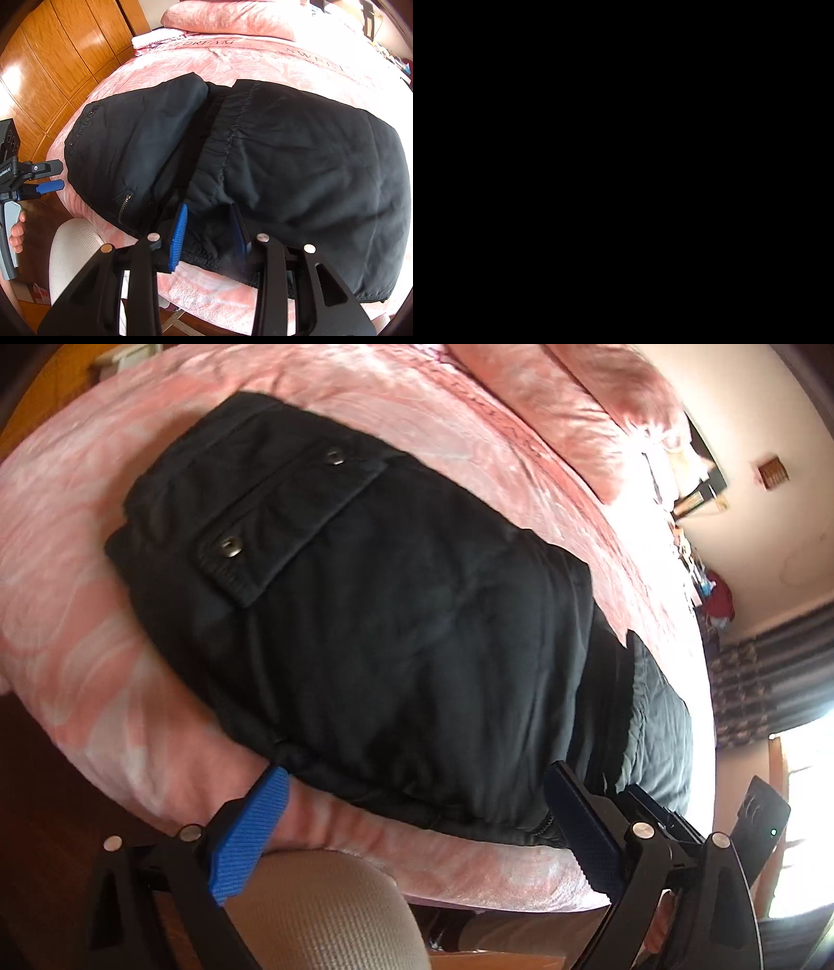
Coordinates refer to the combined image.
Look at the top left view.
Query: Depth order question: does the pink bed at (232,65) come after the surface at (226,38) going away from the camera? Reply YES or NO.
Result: NO
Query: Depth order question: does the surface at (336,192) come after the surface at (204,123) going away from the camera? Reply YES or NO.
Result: NO
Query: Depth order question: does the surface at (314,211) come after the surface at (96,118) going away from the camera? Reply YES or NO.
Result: NO
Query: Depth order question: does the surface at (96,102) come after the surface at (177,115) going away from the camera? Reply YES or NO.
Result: YES
